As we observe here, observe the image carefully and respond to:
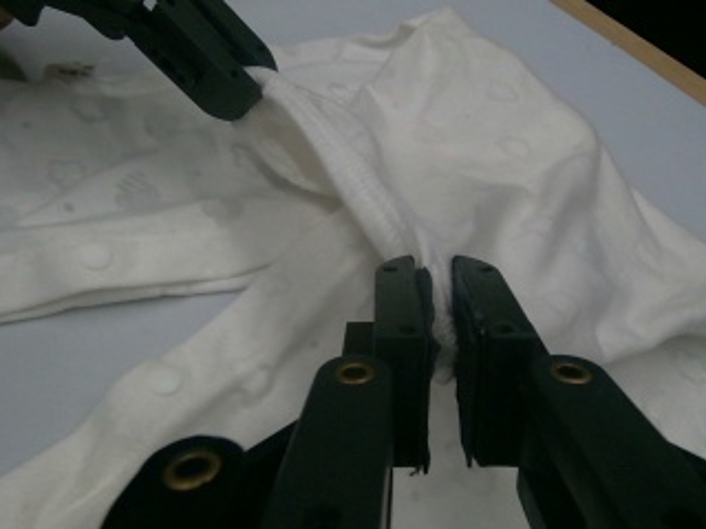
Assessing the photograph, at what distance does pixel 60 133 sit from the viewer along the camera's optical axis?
207mm

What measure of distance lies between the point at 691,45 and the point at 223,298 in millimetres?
1867

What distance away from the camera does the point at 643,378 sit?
0.169m

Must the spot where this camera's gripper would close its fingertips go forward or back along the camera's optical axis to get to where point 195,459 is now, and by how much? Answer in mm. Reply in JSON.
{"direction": "back", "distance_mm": 51}

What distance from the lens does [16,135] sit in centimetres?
20.3

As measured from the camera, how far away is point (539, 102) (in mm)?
222

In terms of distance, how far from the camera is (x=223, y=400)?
14.1 cm

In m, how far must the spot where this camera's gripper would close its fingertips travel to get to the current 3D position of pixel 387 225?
0.027

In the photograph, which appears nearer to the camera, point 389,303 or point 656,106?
point 389,303

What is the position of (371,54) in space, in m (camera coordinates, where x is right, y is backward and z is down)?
(0.012, -0.281, -0.124)

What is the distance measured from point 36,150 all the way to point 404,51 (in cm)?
17.5

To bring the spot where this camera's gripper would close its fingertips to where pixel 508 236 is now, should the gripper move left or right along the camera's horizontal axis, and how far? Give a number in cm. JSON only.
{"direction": "right", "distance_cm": 3.8}

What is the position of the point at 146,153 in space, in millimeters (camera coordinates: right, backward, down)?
(-82, -199, -45)

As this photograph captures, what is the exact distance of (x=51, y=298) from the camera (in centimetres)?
15.5

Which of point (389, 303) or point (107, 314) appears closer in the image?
point (389, 303)

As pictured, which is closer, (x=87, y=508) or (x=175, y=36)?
(x=87, y=508)

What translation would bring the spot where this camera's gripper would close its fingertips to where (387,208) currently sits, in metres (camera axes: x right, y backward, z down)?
(-0.008, -0.024, -0.022)

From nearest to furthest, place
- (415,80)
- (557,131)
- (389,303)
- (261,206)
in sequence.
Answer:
(389,303)
(261,206)
(557,131)
(415,80)

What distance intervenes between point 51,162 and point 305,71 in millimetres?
126

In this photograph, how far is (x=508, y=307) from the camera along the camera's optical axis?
0.083m

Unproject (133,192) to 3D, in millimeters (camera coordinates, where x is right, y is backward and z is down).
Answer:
(-81, -184, -27)

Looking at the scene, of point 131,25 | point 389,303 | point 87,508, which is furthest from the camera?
point 131,25

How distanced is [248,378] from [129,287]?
50 millimetres

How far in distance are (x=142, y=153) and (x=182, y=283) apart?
0.067 metres

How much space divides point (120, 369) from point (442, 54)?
0.206m

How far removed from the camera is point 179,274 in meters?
0.167

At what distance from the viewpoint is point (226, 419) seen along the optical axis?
0.139m
